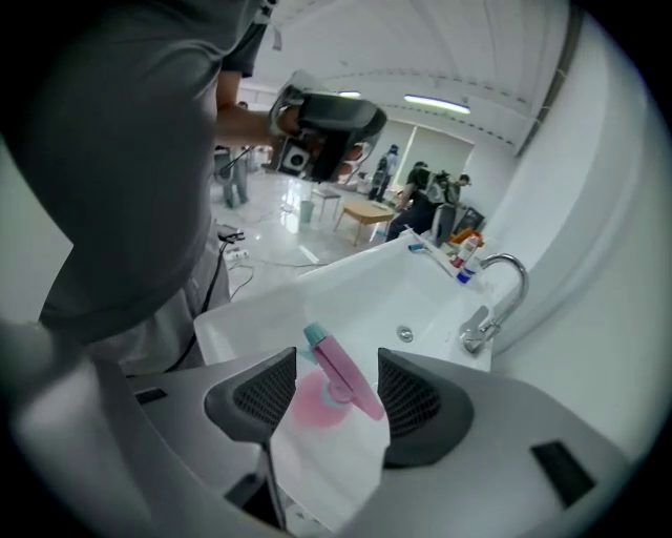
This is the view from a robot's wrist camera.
Which of pixel 460,304 and pixel 317,228 is the camera farther from? Format: JSON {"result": "pixel 317,228"}
nearer the camera? pixel 280,204 or the sink basin @ 395,305
Format: JSON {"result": "sink basin @ 395,305"}
In terms of distance to the camera, which is greater: pixel 234,214 or pixel 355,291? Format: JSON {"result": "pixel 234,214"}
